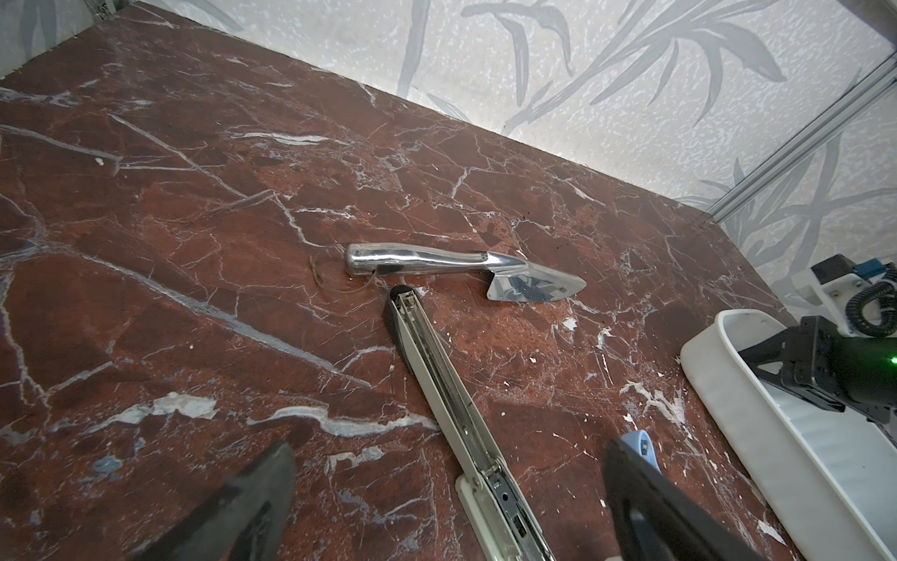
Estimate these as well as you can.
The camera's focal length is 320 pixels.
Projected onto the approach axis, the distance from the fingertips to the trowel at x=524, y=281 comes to 23.8 cm.
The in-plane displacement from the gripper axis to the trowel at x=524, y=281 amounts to 8.7 cm right and 6.6 cm down.
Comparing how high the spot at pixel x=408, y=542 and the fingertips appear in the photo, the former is lower.
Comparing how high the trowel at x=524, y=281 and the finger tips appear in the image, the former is higher.
